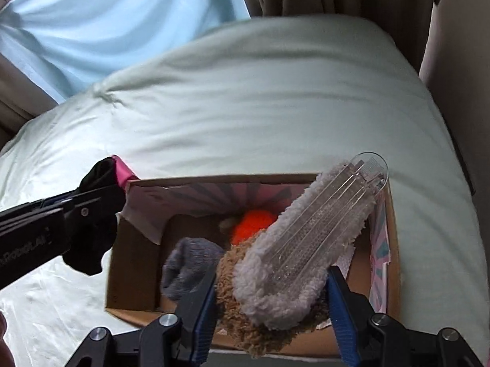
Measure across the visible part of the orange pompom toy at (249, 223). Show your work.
Physical size ≈ 4.6 cm
Edge pixels: (232, 234), (269, 212)
Size in the image = √((269 - 232)² + (234 - 212)²) = 43 px
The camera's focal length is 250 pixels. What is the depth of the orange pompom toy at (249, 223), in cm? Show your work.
Distance = focal length × physical size / size in the image = 250 × 4.6 / 43 = 26.7 cm
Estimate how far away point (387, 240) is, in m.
0.189
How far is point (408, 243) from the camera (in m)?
0.265
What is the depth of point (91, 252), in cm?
11.6
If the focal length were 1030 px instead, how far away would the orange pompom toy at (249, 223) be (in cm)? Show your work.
Distance = focal length × physical size / size in the image = 1030 × 4.6 / 43 = 110.2 cm
